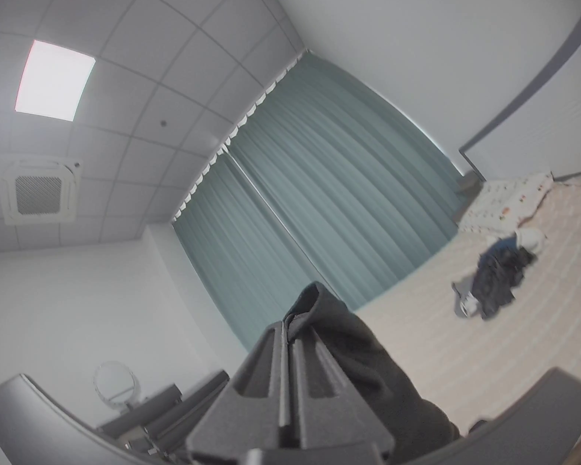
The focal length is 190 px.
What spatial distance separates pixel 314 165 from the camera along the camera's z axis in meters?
1.937

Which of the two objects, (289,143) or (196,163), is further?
(196,163)

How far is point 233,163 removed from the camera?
7.711 ft

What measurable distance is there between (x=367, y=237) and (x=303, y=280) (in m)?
0.820

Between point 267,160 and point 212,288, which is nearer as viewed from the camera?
point 267,160

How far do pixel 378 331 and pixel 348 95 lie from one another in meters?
2.137

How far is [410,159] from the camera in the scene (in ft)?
5.174

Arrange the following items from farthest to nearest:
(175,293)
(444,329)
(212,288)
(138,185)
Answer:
(212,288) → (175,293) → (138,185) → (444,329)

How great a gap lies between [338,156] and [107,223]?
3033 millimetres

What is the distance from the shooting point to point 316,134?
1.893m

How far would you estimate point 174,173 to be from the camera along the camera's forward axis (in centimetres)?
224.4

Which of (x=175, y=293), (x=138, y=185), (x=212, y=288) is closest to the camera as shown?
(x=138, y=185)

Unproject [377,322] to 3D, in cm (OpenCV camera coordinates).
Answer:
(55.2, 56.9, 109.8)

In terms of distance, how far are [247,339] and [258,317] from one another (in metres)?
0.451

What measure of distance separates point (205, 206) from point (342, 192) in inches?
74.55

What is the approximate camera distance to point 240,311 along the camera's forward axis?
248.0 centimetres

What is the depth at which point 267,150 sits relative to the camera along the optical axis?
2.137 m

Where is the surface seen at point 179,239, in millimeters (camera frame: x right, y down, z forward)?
(-1827, 129, 2872)

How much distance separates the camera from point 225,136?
7.554 ft

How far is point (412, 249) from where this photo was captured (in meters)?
1.638

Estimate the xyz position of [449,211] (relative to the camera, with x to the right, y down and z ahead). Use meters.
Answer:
(1.478, -0.177, 1.482)

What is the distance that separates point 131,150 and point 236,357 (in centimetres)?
282.2

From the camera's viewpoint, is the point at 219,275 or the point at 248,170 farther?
the point at 219,275
